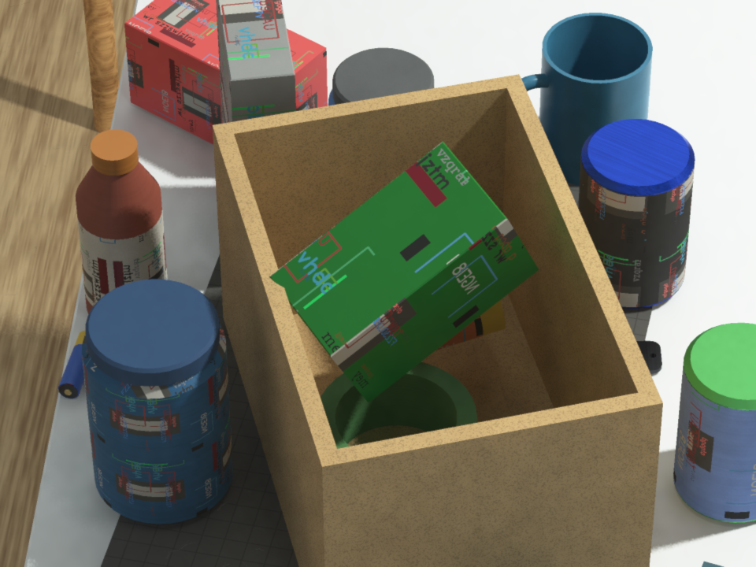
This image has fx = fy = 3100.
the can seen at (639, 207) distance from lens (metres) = 2.00
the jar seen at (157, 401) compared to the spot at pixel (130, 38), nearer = jar seen at (157, 401)
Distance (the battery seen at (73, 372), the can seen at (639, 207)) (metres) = 0.38
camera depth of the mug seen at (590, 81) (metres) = 2.09
